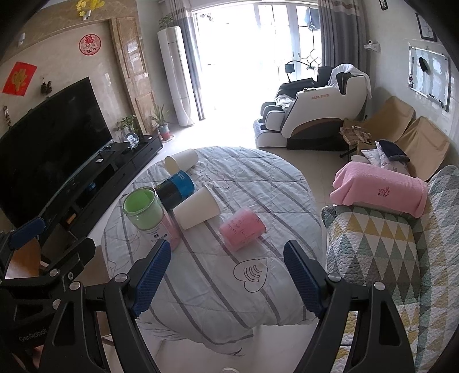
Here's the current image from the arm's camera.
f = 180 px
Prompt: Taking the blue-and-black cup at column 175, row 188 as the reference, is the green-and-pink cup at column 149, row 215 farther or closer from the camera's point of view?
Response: closer

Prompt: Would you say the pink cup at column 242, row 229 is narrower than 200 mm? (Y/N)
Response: Y

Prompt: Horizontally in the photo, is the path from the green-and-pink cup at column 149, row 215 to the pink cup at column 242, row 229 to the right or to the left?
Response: right

